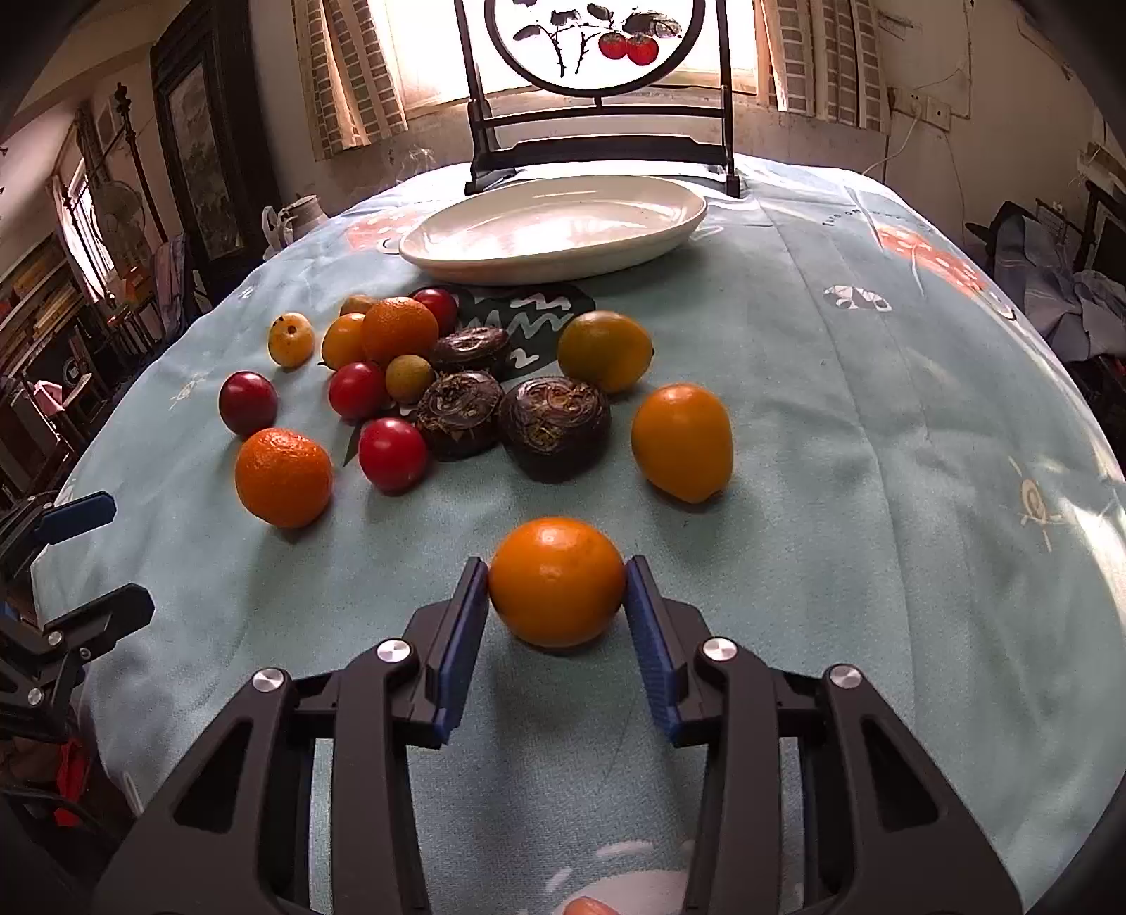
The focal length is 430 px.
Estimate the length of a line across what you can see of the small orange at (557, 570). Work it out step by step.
True size: about 3.7 cm
Edges: (557, 517), (557, 650)
Apparent size = 650 - 517 = 133 px
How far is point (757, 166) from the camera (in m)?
0.51
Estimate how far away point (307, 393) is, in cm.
23.7
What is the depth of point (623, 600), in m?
0.12
